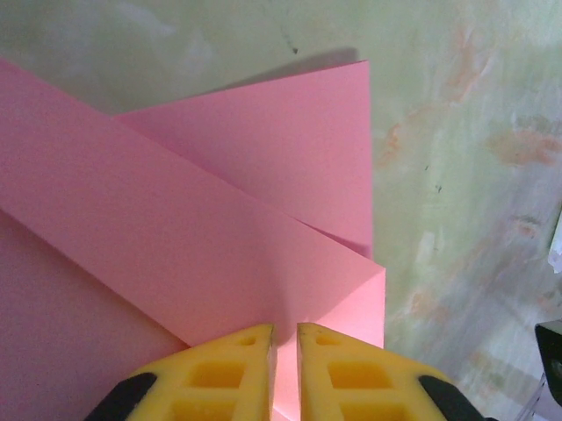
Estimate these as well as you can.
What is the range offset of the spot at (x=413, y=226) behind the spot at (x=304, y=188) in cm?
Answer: 4.4 cm
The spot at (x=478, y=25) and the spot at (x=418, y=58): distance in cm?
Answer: 4.1 cm
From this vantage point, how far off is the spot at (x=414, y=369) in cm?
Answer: 6.6 cm
